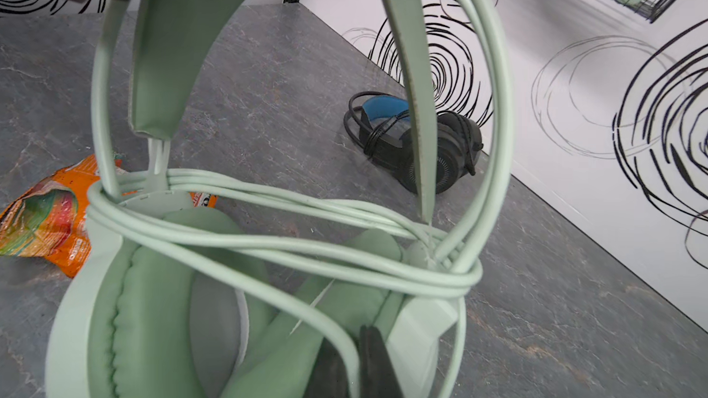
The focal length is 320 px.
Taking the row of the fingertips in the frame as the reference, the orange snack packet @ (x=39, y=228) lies above it.
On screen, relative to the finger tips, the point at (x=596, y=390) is lower.
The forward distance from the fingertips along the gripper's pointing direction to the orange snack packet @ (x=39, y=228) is 0.143 m.
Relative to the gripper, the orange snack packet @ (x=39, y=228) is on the left.
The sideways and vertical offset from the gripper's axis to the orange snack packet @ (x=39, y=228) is 0.243 m left and 0.070 m down.
